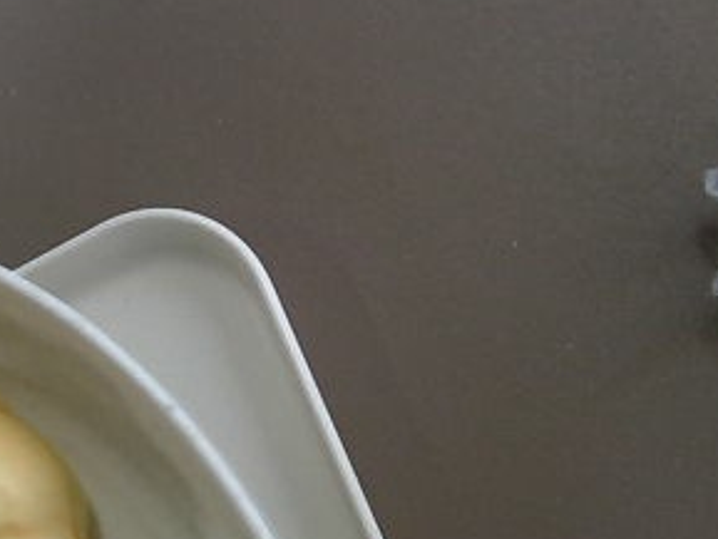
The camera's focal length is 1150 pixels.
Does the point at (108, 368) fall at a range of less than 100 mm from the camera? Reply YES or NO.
NO
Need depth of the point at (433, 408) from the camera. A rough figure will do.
Around 273 mm.
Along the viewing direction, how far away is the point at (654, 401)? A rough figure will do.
The depth is 262 mm.
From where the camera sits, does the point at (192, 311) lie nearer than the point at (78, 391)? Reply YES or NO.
NO
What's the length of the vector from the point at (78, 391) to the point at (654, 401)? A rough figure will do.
Roughly 136 mm in a straight line.
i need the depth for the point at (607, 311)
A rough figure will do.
268 mm from the camera.
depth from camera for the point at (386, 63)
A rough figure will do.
The camera is 295 mm from the point at (386, 63).
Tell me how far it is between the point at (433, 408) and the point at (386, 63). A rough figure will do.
Approximately 89 mm.
